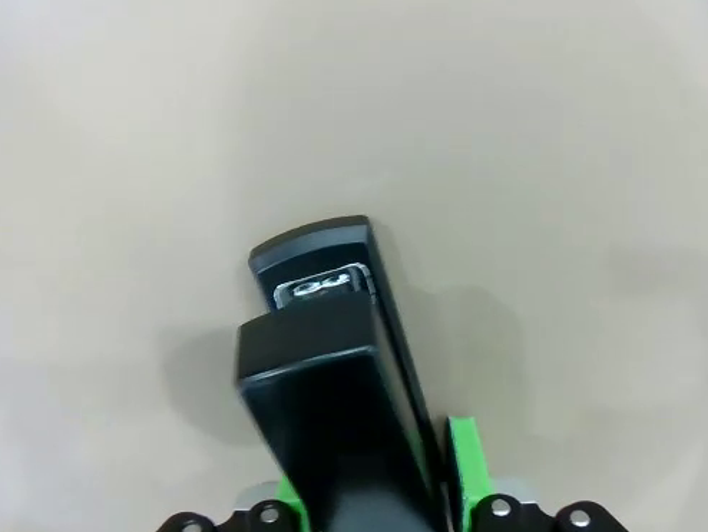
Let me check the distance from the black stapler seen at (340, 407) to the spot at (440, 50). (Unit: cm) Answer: Close to 8.6 cm.
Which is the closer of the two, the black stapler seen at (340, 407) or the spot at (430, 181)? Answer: The black stapler seen at (340, 407), it seems.
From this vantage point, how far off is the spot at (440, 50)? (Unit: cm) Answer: Looks like 11.8 cm.
